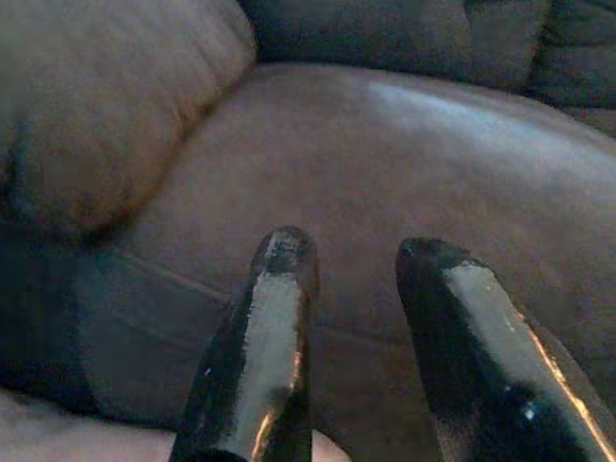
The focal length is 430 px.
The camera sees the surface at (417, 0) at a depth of 0.630 meters.
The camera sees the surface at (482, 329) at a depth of 0.062 meters.
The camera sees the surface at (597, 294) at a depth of 0.301 meters.
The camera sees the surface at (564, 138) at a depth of 0.442 meters.
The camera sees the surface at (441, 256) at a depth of 0.078 meters.
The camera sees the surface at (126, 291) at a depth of 0.275 meters.
